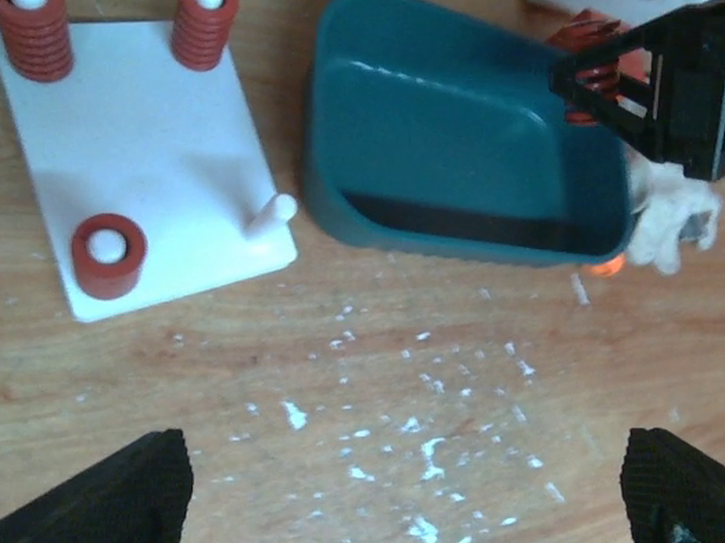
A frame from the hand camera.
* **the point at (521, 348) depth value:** 39.6 centimeters
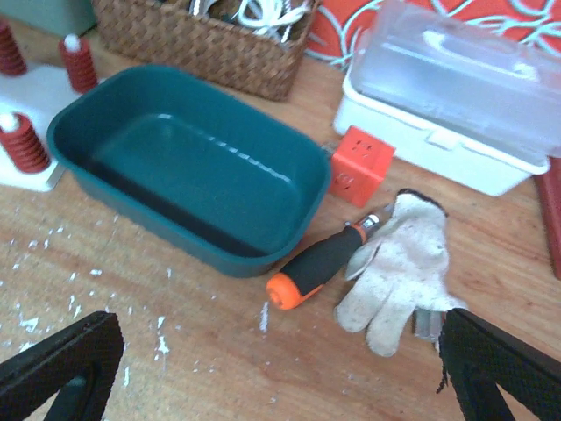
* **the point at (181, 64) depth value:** 44.0 centimeters
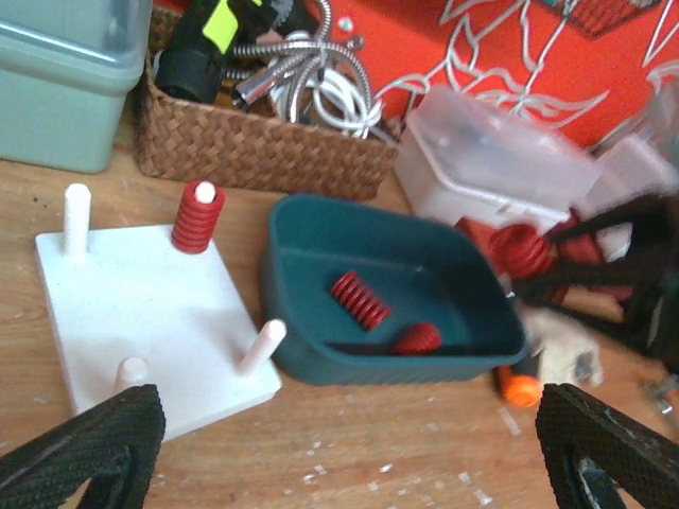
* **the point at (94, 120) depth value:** 30.0 centimeters
